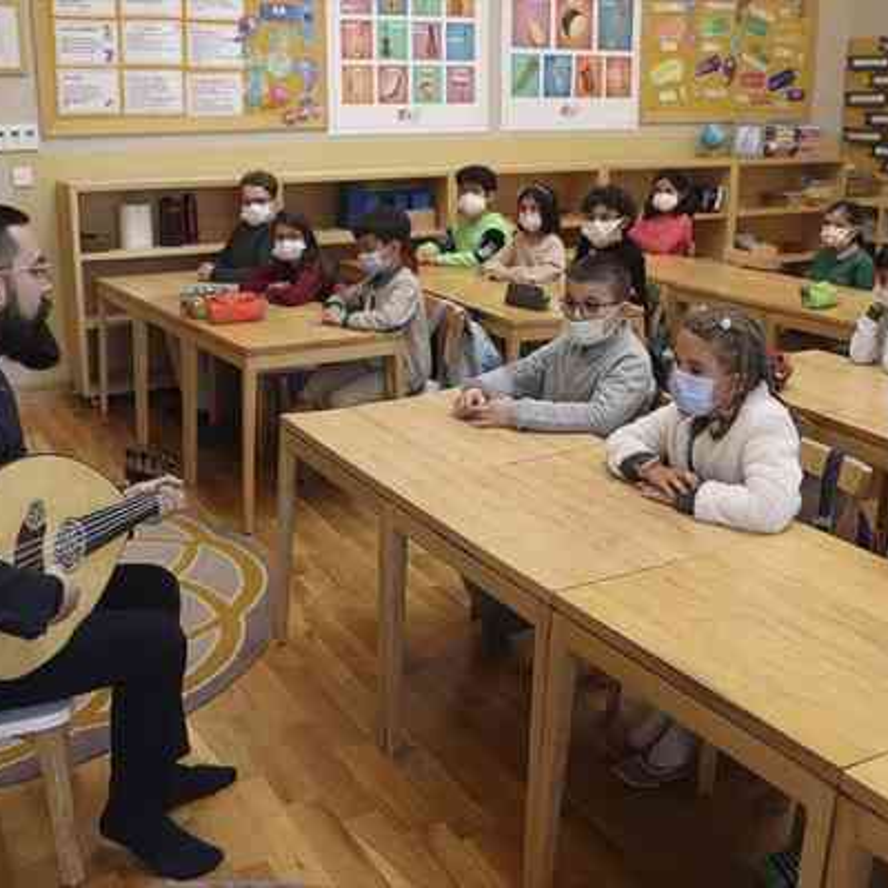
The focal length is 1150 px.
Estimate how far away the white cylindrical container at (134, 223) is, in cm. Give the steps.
Endpoints: (136, 203), (136, 250)
Physical size ≈ 23.3 cm
Size in the image = 250 - 203 = 47 px
Distance = focal length · physical size / size in the image = 1150 · 23.3 / 47 = 570.1 cm
